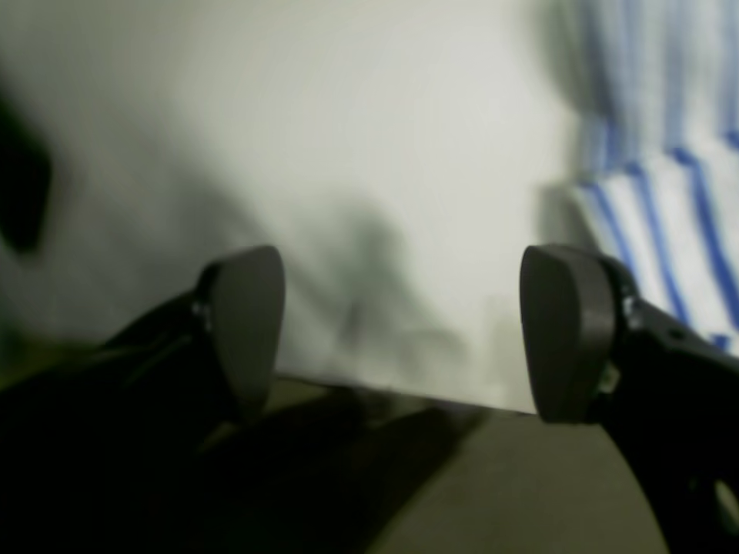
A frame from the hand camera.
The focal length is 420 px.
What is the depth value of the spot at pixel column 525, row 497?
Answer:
About 20.8 centimetres.
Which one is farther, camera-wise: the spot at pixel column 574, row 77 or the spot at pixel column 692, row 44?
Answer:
the spot at pixel column 574, row 77
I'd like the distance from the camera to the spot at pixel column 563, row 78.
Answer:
Maybe 17.7 centimetres.
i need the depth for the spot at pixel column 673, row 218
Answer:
Roughly 16.1 centimetres.
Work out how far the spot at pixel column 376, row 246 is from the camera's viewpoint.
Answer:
I'd say 24.7 centimetres.
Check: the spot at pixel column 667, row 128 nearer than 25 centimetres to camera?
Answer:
yes
